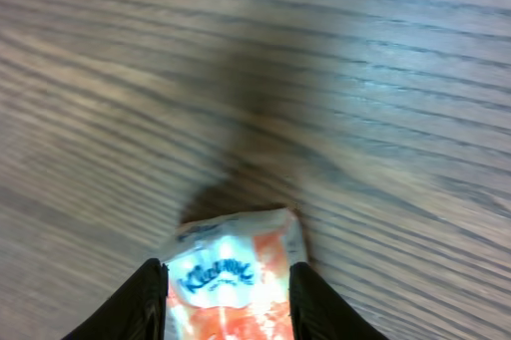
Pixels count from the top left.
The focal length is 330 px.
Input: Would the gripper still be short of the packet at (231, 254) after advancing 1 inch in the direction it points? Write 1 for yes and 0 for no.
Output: 0
